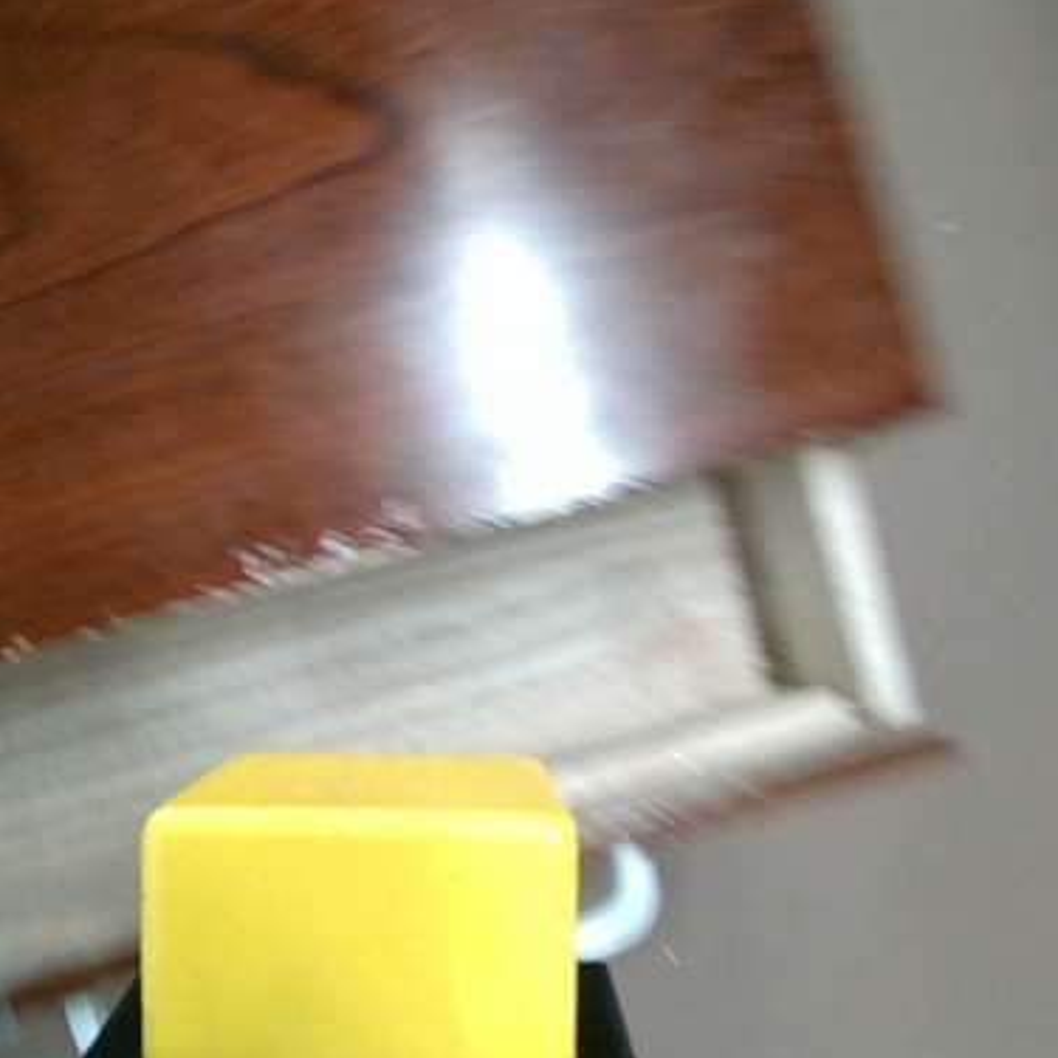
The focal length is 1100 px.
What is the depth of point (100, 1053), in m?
0.130
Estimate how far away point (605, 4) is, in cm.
26.5
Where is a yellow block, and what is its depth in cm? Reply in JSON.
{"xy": [356, 915], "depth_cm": 12.7}
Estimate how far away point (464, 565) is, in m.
0.347
